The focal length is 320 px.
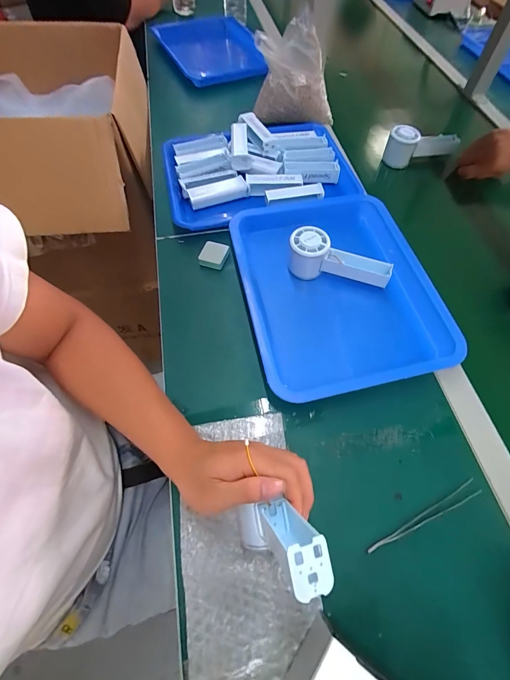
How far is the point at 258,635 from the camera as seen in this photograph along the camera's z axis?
292 millimetres

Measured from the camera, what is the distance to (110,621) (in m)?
0.449

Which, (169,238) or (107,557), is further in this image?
(169,238)

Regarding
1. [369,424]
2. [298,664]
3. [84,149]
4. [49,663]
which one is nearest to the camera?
[298,664]

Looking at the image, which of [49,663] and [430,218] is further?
[49,663]

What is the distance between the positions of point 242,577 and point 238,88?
1.015 metres

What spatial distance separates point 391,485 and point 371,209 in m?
0.422

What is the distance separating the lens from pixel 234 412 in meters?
0.395

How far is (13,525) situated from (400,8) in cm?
191.8

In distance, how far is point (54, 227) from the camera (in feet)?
1.852

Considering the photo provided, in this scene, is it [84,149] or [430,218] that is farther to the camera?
[430,218]

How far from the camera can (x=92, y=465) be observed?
37.4 cm

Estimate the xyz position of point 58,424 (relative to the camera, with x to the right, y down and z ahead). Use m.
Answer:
(-0.189, 0.082, 0.333)

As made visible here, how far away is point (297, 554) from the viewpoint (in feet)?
0.644

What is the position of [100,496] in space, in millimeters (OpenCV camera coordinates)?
(-168, 173, 375)

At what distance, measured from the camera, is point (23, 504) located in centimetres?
29.5

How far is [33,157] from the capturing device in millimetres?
519

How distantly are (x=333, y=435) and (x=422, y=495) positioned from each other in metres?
0.112

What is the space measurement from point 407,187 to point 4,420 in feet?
2.533

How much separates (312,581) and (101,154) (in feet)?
2.063

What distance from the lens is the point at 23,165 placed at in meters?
0.522

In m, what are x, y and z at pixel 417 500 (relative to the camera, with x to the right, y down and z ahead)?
(0.180, 0.173, 0.335)

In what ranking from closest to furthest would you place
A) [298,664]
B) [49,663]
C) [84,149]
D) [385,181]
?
[298,664]
[84,149]
[385,181]
[49,663]
